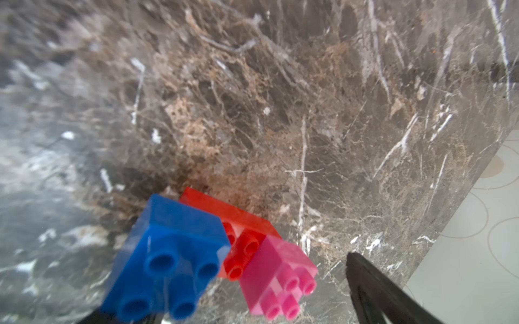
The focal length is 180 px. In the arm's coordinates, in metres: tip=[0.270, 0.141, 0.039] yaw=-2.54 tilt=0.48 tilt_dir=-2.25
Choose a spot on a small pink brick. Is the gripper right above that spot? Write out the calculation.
Small pink brick: at (278, 263)
Spot straight below the gripper: (259, 264)
Gap right in the picture ≈ 0.007 m
Gap up in the picture ≈ 0.004 m
Picture right, in the arm's axes = (cos(yaw), sin(yaw)) = (cos(-2.54), sin(-2.54)) = (-0.824, -0.566)
Picture up, in the arm's axes = (-sin(yaw), cos(yaw)) = (0.566, -0.824)
Move = gap right × picture right + gap up × picture up = 0.007 × (-0.824, -0.566) + 0.004 × (0.566, -0.824) = (-0.004, -0.007) m
Goal = tip + move = (0.270, 0.141) + (-0.004, -0.007) = (0.266, 0.134) m
Length of the move = √((-0.004)² + (-0.007)²) = 0.008 m
Lined up (within 0.02 m)? 0.008 < 0.02, so yes
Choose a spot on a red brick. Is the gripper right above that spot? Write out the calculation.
Red brick: at (225, 213)
Spot straight below the gripper: (259, 264)
Gap right in the picture ≈ -0.012 m
Gap up in the picture ≈ 0.023 m
Picture right, in the arm's axes = (cos(yaw), sin(yaw)) = (cos(-2.54), sin(-2.54)) = (-0.824, -0.566)
Picture up, in the arm's axes = (-sin(yaw), cos(yaw)) = (0.566, -0.824)
Move = gap right × picture right + gap up × picture up = -0.012 × (-0.824, -0.566) + 0.023 × (0.566, -0.824) = (0.023, -0.012) m
Goal = tip + move = (0.270, 0.141) + (0.023, -0.012) = (0.293, 0.129) m
Length of the move = √(0.023² + (-0.012)²) = 0.026 m
Lined up (within 0.02 m)? 0.026 ≥ 0.02, so no
